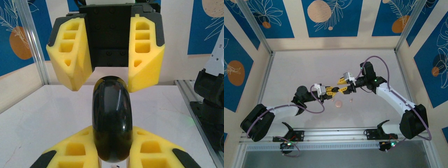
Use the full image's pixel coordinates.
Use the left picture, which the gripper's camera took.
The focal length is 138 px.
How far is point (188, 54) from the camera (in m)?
0.620
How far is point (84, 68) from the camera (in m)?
0.120
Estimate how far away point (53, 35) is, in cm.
11.0
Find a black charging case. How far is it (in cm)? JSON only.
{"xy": [112, 122], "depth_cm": 6.0}
